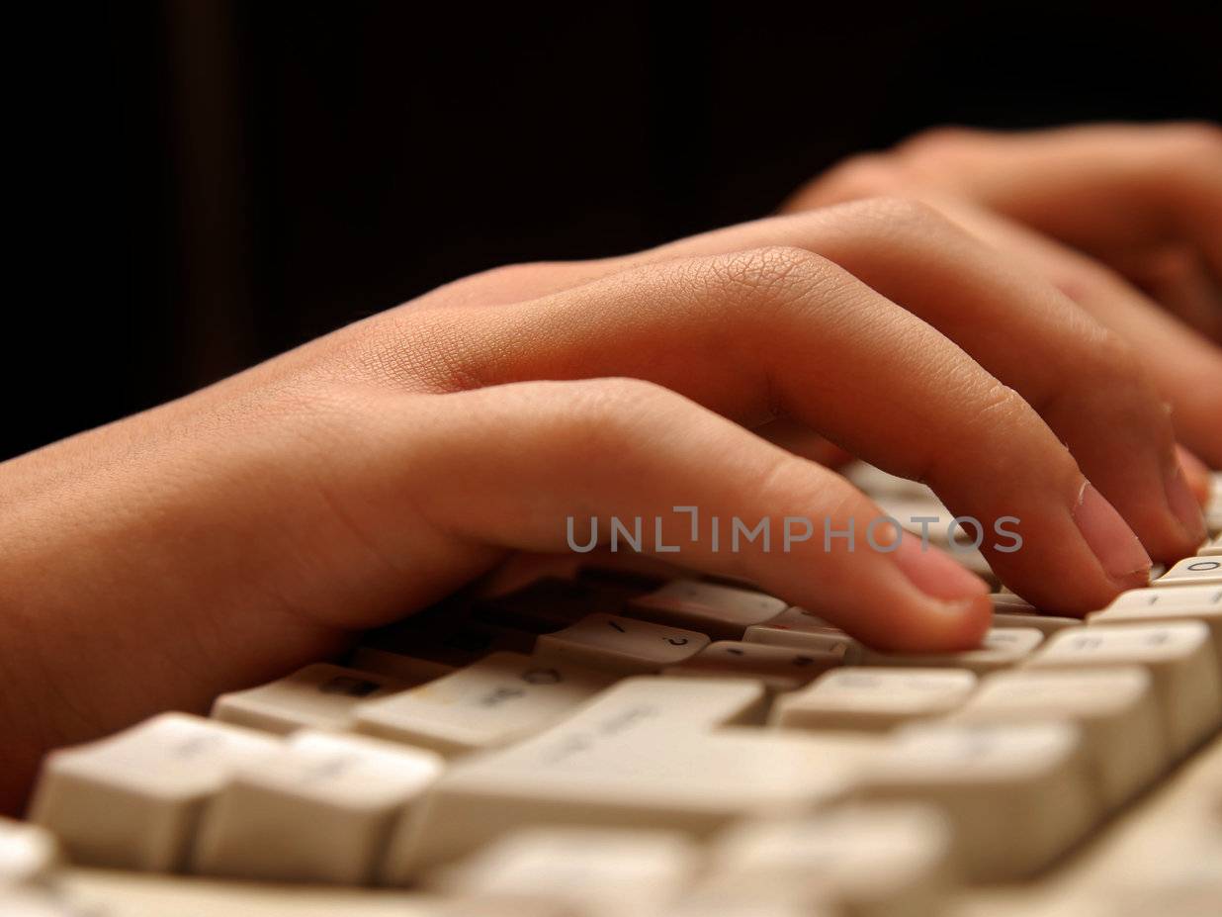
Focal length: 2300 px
Q1. Checking: how far is the white key at pixel column 633, row 772 from the blurred key at pixel column 484, row 705?
1: 1.2cm 2: 2.4cm 3: 0.6cm 4: 4.6cm
A1. 2

